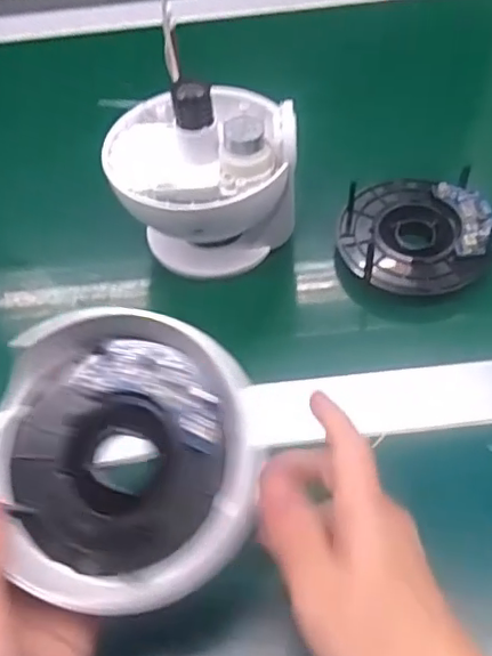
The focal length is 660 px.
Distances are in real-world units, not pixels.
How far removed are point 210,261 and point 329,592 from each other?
0.900 feet

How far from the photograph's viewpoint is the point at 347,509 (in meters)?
0.246

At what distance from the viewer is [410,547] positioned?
24.6cm

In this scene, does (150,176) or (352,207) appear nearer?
(150,176)

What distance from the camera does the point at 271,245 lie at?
459mm

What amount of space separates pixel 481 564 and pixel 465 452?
0.061m

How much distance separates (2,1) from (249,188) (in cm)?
72.0

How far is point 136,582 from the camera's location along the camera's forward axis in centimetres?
26.2

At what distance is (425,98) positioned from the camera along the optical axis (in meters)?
0.835

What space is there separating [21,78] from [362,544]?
159.7 centimetres

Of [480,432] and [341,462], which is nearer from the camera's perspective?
[341,462]

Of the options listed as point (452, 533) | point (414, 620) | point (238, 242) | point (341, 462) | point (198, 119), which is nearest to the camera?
point (414, 620)

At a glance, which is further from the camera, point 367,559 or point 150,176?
point 150,176

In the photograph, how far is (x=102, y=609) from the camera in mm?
250

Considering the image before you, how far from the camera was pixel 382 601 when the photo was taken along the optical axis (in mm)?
223

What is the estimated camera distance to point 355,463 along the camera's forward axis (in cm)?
26.4

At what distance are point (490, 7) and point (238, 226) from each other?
52.6cm

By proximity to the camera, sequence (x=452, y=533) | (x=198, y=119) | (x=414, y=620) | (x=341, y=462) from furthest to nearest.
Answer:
(x=198, y=119) → (x=452, y=533) → (x=341, y=462) → (x=414, y=620)

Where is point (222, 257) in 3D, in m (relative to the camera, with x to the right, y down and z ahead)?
(-0.016, -0.048, 0.457)

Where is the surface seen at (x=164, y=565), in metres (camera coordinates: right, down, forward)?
(-0.033, 0.097, 0.269)

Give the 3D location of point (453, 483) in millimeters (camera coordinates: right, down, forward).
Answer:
(113, 84, 356)

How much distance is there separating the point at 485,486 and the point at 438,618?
14.0 centimetres

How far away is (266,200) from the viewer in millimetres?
411
